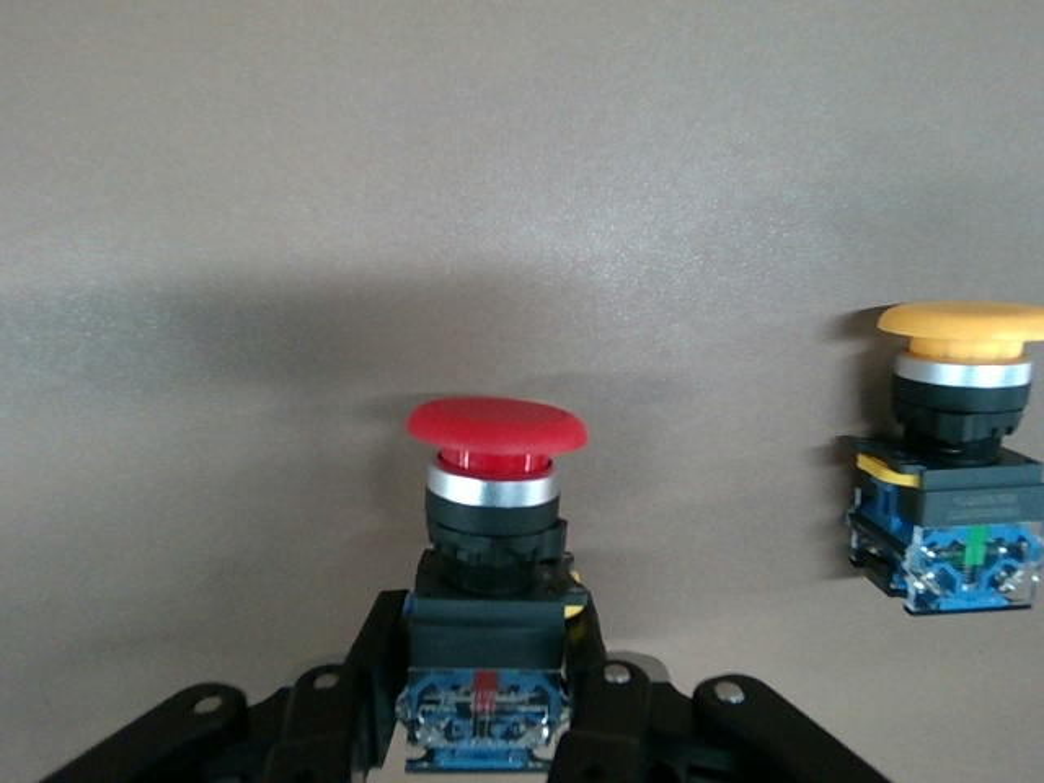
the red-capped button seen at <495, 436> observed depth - 0.124m
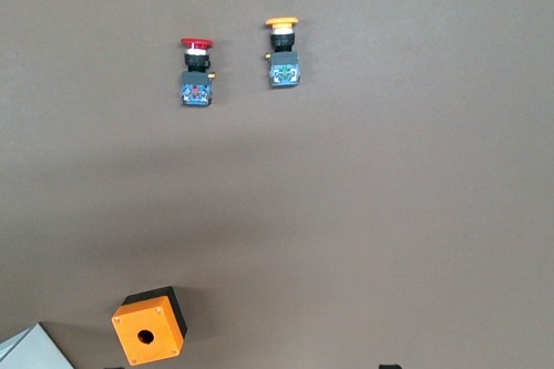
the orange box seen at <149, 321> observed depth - 0.567m
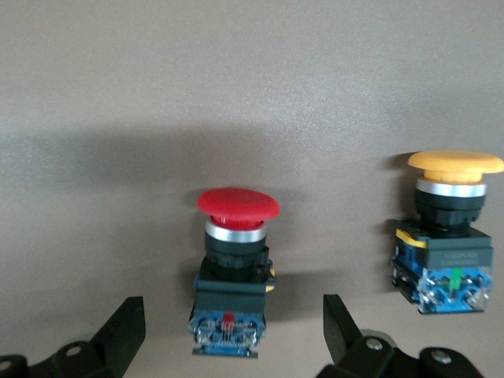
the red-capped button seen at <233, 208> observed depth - 0.132m
